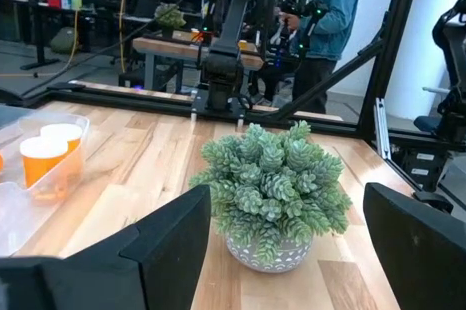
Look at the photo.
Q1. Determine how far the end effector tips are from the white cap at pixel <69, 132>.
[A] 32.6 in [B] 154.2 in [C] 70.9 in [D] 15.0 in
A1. [D] 15.0 in

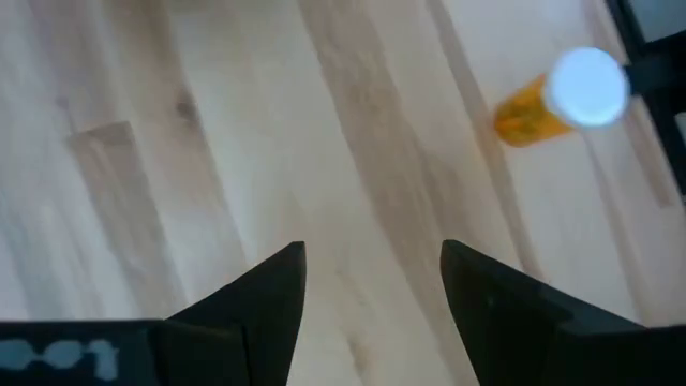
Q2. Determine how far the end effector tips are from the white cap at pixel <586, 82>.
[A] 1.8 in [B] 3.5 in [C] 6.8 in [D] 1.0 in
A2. [C] 6.8 in

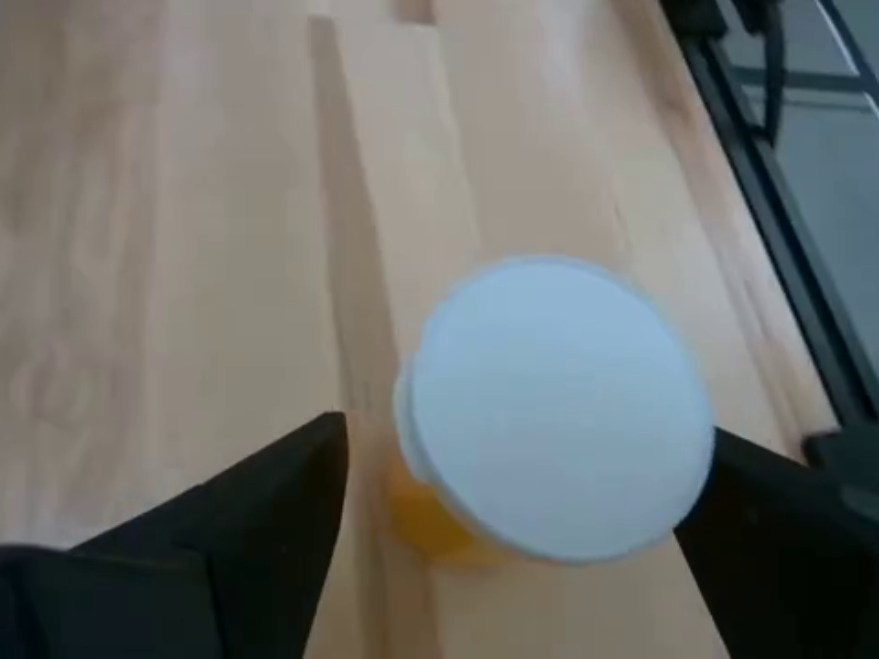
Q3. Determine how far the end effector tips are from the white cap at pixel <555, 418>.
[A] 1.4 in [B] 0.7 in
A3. [A] 1.4 in

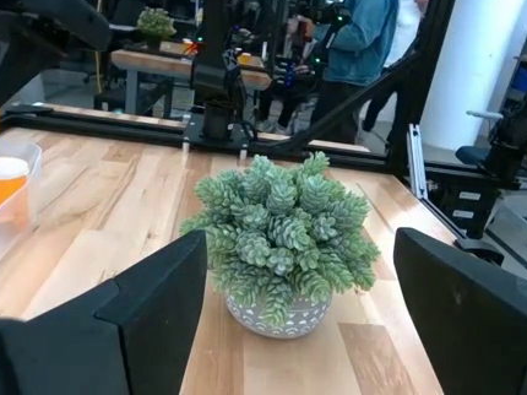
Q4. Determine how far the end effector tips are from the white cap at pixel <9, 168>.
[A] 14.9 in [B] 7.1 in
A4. [A] 14.9 in

